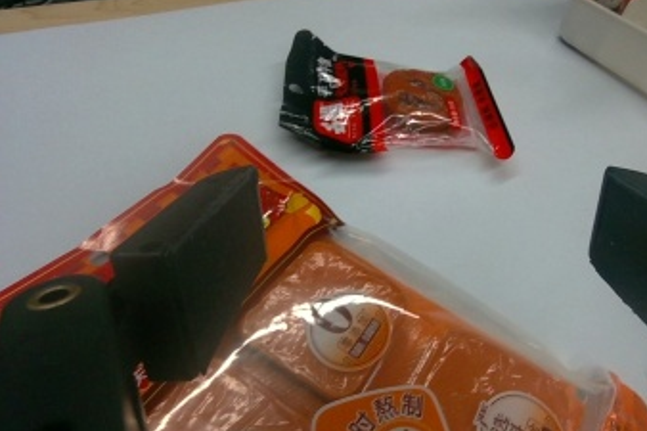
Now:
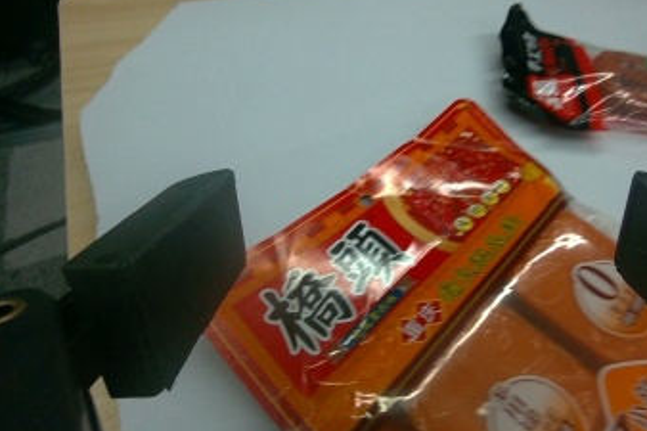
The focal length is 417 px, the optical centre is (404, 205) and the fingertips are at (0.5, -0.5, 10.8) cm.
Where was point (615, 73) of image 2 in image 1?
[402, 92]
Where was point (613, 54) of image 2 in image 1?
[403, 73]
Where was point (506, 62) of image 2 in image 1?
[287, 90]
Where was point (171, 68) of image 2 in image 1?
out of view
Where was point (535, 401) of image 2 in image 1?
out of view
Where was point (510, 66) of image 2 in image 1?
[291, 94]
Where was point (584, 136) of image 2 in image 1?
[372, 158]
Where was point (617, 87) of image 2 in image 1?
[401, 106]
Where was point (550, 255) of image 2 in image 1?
[288, 293]
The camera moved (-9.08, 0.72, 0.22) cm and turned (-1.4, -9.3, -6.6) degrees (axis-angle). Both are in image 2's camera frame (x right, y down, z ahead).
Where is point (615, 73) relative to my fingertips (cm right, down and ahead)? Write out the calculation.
In image 1: (402, 92)
Lens distortion: small
With the camera's turn undone = (402, 92) rotated by (1.4, 9.3, 6.6) degrees = (484, 84)
Parallax in x = 484 - 615 = -131 px
Pixels from centre = 484 - 404 = 80 px
Depth = (focal length · move right - pixels from centre · move ahead) / parallax = (417 · (-9.08) - 80 · 0.22) / (-131) = (-3786.36 - 17.6) / (-131) = -3803.96 / (-131) = 29.0 cm
Right of the camera ≈ 14.8 cm
Down from the camera ≈ -9.3 cm
Offset = (right, down, depth) - fingertips = (14.8, -9.3, 29.0) - (0.5, -0.5, 10.8) = (14.3, -8.8, 18.2) cm
Between the fingers? no
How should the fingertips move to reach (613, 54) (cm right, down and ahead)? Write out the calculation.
In image 1: (403, 73)
Lens distortion: small
With the camera's turn undone = (403, 73) rotated by (1.4, 9.3, 6.6) degrees = (488, 64)
Parallax in x = 488 - 613 = -125 px
Pixels from centre = 488 - 404 = 84 px
Depth = (focal length · move right - pixels from centre · move ahead) / parallax = (417 · (-9.08) - 84 · 0.22) / (-125) = (-3786.36 - 18.48) / (-125) = -3804.84 / (-125) = 30.4 cm
Right of the camera ≈ 15.4 cm
Down from the camera ≈ -11.1 cm
Offset = (right, down, depth) - fingertips = (15.4, -11.1, 30.4) - (0.5, -0.5, 10.8) = (14.9, -10.6, 19.6) cm
Between the fingers? no
